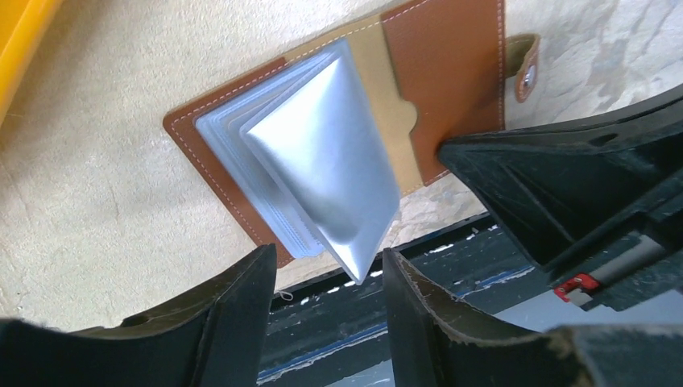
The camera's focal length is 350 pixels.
Give an estimate of the distance between point (237, 39) and point (249, 323). Give it in inches.
4.2 inches.

How far into the scene is point (27, 151), counting from the camera (inches)?
5.3 inches.

Figure out whether point (346, 121) or point (234, 289) is nearer the camera.
Point (234, 289).

Is it the case that point (337, 129) is closer to the camera than point (249, 323)?
No.

Say how far point (346, 121) is from point (234, 289). Give it in inches.
3.6 inches.

How far into the scene is point (237, 39), counting from the camera (inches)?
5.4 inches.

Say the depth of point (559, 272). Give it in inches.
5.9 inches.

